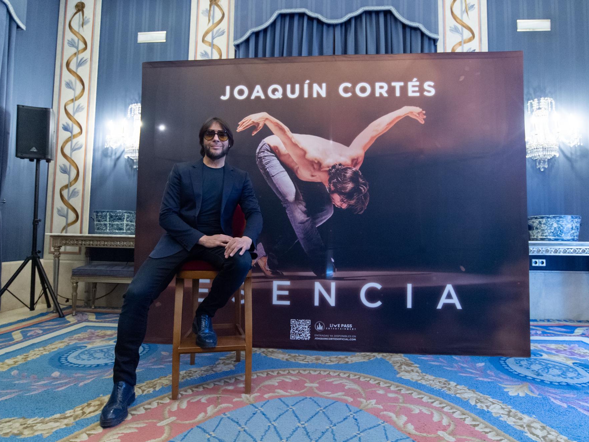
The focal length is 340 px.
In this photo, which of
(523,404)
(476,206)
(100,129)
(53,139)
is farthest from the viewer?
(100,129)

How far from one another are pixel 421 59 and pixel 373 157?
800 mm

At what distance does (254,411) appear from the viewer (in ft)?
5.14

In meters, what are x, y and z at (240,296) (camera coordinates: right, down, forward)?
(-0.34, 0.48, 2.18)

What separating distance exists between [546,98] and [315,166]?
2812 millimetres

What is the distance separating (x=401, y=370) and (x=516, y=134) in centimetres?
180

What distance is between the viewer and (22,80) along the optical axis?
12.6 feet

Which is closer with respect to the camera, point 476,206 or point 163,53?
point 476,206

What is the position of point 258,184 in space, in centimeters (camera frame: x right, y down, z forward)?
(-26, -27, 254)

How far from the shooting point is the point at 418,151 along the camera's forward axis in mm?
2455

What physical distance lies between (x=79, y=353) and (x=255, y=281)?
4.16ft

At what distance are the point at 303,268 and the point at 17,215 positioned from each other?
134 inches

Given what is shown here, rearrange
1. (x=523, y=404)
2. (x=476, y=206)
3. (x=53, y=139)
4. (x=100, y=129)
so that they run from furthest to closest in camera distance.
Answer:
(x=100, y=129) > (x=53, y=139) > (x=476, y=206) > (x=523, y=404)

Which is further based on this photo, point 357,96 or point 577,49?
point 577,49

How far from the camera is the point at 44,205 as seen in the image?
13.6ft

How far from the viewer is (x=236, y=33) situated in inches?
157

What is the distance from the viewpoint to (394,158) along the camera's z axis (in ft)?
8.09

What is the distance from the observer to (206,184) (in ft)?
6.65

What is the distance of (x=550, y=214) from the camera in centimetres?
347

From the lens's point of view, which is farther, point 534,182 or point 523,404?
point 534,182

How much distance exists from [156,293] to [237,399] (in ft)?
2.20

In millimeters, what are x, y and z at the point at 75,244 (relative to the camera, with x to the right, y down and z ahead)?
(-2216, 236, 3521)

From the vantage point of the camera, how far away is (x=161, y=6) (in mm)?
4159
